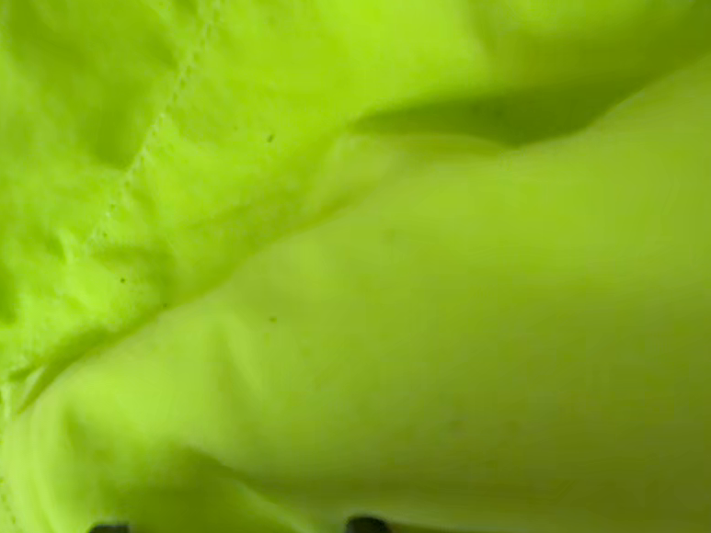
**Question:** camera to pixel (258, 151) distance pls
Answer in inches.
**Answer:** 5.1in.

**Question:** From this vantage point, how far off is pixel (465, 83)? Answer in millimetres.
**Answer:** 113mm.

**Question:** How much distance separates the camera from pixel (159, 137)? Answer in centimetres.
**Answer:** 13.0cm.

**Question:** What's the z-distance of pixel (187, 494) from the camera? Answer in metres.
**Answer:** 0.095m.

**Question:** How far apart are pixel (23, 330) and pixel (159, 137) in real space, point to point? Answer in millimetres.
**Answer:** 55mm.

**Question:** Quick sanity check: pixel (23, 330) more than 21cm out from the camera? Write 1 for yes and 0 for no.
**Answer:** 0

